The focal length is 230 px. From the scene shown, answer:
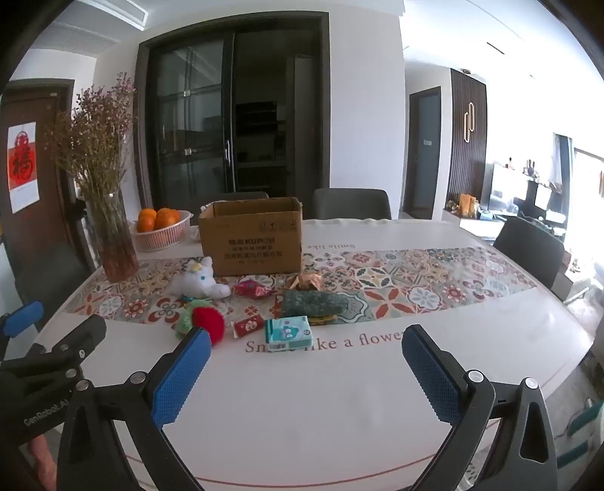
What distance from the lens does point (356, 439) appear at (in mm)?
217

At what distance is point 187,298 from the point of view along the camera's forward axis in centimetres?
43.7

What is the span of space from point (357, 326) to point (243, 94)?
193.2cm

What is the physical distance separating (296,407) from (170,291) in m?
0.396

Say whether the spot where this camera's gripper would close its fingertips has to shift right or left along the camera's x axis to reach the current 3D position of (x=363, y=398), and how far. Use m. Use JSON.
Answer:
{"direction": "right", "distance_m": 0.078}

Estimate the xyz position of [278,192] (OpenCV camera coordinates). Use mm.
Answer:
(-236, -589, 1962)

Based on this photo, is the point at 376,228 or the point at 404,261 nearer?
the point at 404,261

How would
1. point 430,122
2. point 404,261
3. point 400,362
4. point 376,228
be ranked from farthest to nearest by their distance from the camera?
1. point 430,122
2. point 376,228
3. point 404,261
4. point 400,362

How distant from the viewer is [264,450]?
205mm

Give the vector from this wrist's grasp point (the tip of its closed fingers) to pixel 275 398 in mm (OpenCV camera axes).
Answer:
(-42, 150, 144)

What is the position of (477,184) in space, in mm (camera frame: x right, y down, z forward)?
(2381, -1054, 2454)

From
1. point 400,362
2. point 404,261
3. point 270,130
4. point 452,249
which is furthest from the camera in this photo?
point 270,130

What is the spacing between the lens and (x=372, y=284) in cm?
51.5

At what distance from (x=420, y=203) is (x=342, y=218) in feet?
9.819

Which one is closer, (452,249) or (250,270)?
(250,270)

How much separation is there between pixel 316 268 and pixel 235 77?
172.3cm

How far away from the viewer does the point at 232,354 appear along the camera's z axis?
1.111ft

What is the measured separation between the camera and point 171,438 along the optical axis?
194 mm

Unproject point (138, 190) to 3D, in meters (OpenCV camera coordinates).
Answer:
(-1.400, -0.584, 1.522)

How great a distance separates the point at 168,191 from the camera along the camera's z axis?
1.681 meters

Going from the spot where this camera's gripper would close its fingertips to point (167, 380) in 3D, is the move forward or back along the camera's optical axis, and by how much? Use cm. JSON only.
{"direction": "back", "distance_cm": 6.3}

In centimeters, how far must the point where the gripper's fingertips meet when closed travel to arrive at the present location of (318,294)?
31.4

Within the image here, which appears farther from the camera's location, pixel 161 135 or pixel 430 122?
pixel 430 122

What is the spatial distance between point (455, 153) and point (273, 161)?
7.463 ft

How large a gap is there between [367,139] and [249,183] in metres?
1.042

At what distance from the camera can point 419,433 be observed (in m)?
0.210

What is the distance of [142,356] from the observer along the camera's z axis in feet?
1.005
